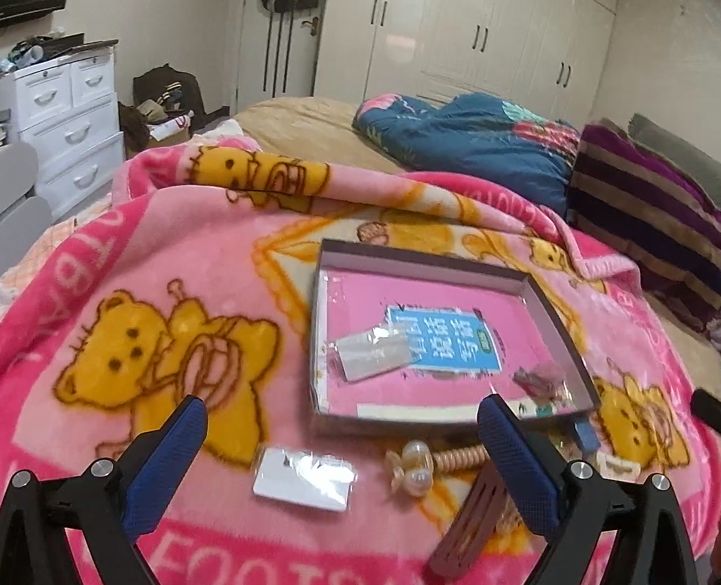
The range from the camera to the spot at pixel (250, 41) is 237 centimeters.
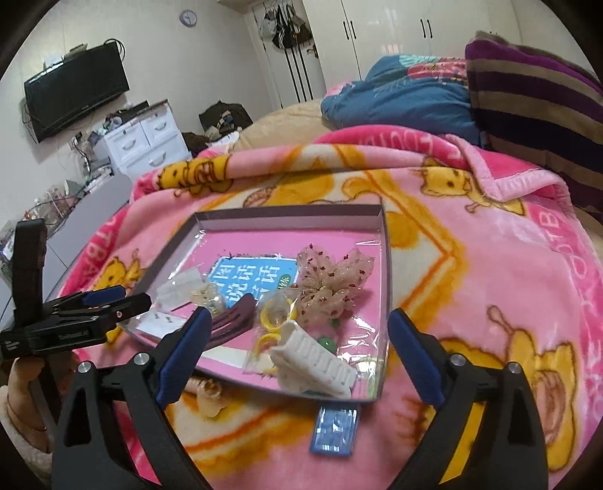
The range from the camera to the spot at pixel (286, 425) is 15 centimeters.
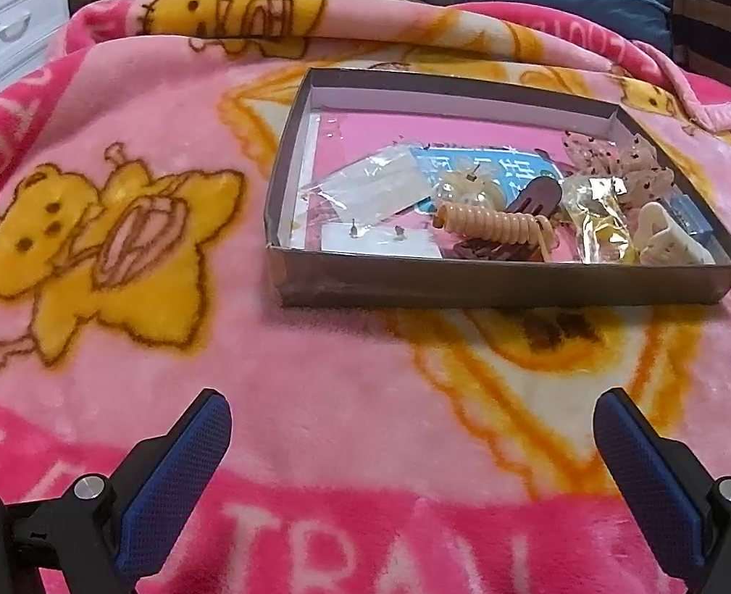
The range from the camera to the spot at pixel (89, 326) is 21 centimeters.
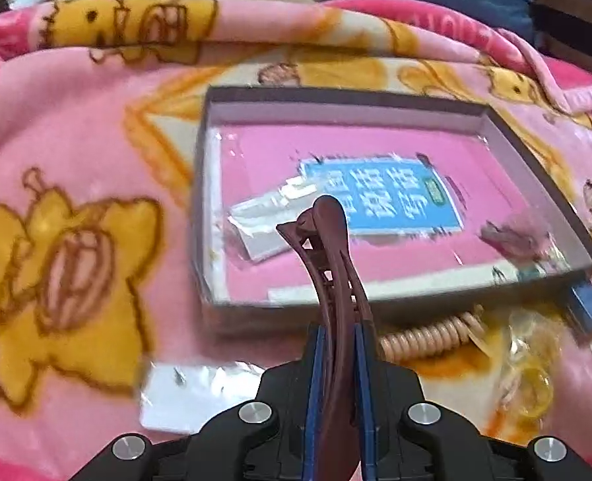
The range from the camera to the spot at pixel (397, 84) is 47 centimeters.
